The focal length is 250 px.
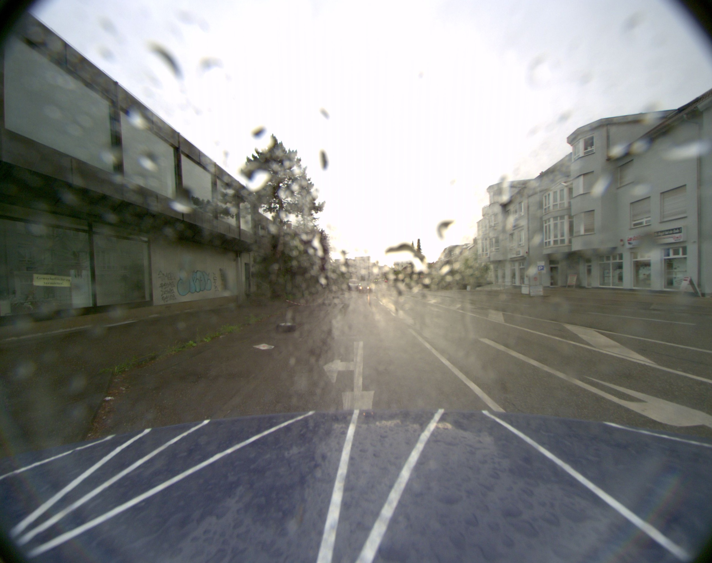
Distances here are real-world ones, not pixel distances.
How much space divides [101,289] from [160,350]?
6.53 metres

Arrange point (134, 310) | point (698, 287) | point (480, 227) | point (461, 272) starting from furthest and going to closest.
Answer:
point (461, 272) > point (480, 227) > point (698, 287) > point (134, 310)

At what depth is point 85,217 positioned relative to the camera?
683 centimetres

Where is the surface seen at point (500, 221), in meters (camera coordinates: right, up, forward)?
(16.69, 7.24, 29.06)

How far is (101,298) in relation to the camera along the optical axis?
9.69 metres

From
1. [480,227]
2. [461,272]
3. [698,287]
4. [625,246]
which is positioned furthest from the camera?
[461,272]

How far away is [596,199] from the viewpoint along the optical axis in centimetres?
1792

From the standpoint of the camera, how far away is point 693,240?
508 inches

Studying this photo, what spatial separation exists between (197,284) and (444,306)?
541 inches

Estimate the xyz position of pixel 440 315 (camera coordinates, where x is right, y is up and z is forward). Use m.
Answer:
(3.81, -1.41, 11.49)

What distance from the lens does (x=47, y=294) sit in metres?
7.29

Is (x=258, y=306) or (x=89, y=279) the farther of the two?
(x=258, y=306)

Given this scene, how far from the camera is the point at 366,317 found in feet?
38.0

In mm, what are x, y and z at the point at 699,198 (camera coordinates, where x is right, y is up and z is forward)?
(17118, 4280, 12514)

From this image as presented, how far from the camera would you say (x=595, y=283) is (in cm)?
1987

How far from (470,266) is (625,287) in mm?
23761

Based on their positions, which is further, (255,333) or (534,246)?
(534,246)

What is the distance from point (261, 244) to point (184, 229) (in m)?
10.4

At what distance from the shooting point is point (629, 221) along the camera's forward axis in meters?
16.7

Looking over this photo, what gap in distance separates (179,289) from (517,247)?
29612mm

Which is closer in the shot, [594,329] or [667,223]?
[594,329]

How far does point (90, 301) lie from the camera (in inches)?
302

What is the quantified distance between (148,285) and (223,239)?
416 centimetres
